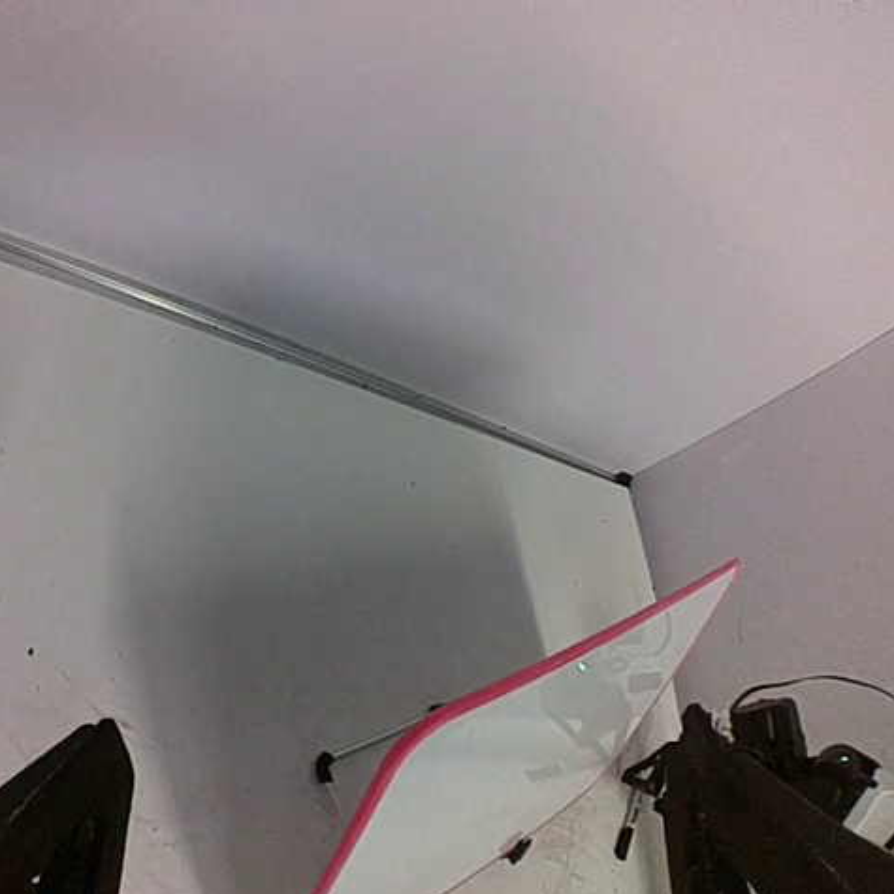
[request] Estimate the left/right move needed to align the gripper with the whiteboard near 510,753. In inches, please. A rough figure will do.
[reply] Right: 2 inches.
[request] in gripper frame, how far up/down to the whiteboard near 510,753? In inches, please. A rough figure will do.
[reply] Down: 8 inches.
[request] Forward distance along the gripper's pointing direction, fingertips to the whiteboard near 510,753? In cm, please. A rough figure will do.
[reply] 15 centimeters.
